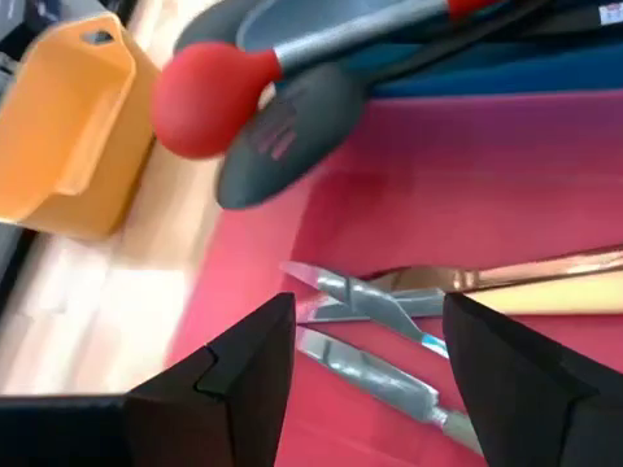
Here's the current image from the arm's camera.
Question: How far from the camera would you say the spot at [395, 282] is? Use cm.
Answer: about 25.1 centimetres

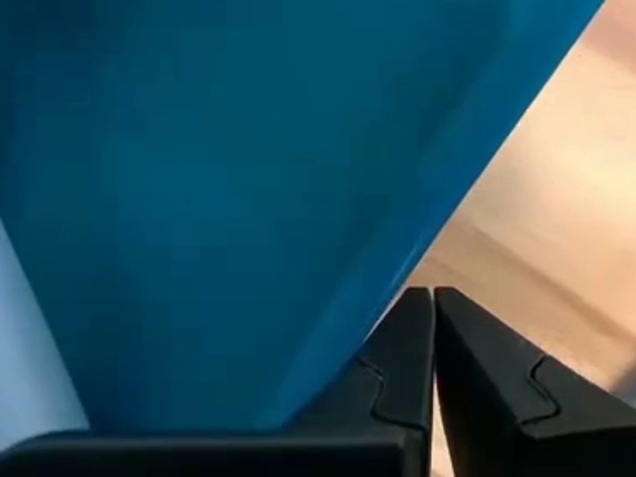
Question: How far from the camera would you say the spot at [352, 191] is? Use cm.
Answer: about 14.5 centimetres

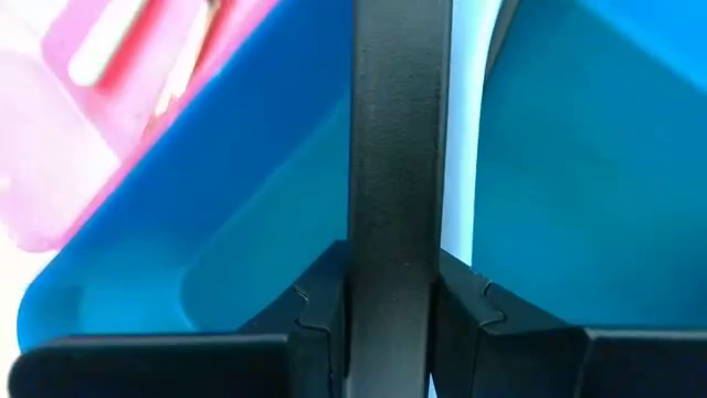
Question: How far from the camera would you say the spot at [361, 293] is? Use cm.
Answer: about 7.7 centimetres

